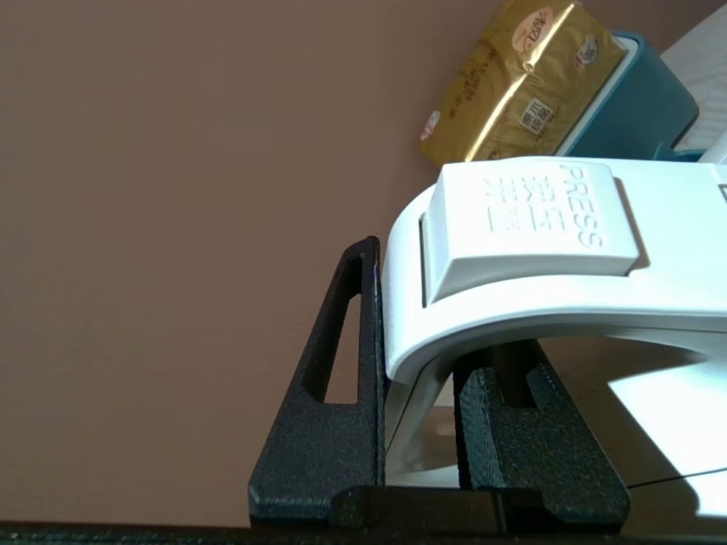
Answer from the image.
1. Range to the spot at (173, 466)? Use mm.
In this image, the depth of the spot at (173, 466) is roughly 410 millimeters.
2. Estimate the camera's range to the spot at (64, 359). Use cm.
The estimated depth of the spot at (64, 359) from the camera is 35.4 centimeters.
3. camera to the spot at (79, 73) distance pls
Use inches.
The z-distance from the camera to the spot at (79, 73) is 12.4 inches.
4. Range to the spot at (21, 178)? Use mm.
In camera coordinates, the spot at (21, 178) has a depth of 317 millimeters.
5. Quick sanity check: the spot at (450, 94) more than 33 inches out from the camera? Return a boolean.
false
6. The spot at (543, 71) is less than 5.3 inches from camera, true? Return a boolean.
false
